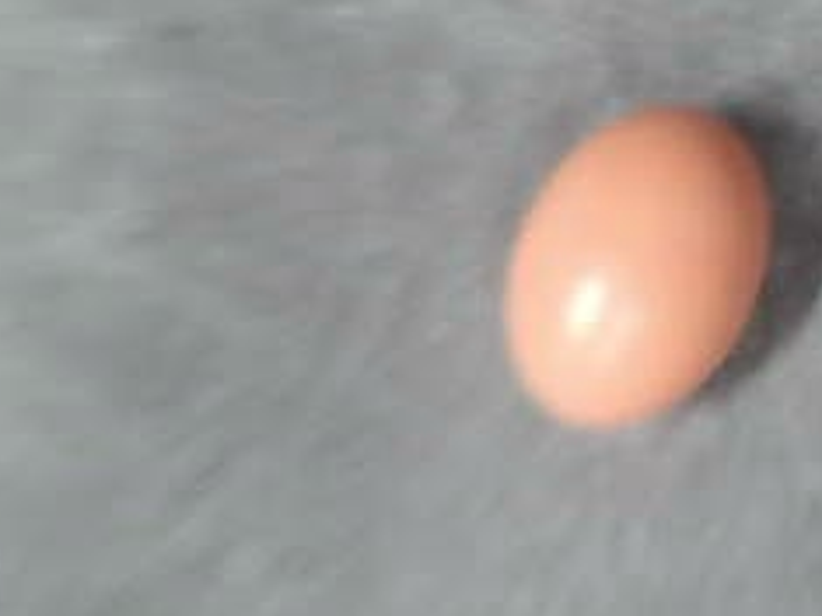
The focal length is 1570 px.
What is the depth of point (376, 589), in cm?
30.1
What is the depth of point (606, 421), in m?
0.274
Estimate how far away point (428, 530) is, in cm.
30.1
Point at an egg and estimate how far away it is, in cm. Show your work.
Pixel: (645, 243)
Opposite edges: (638, 113), (638, 418)
Apparent size = 418 - 113 = 305 px
Actual size ≈ 5.4 cm
Distance = focal length * actual size / apparent size = 1570 * 5.4 / 305 = 27.8 cm
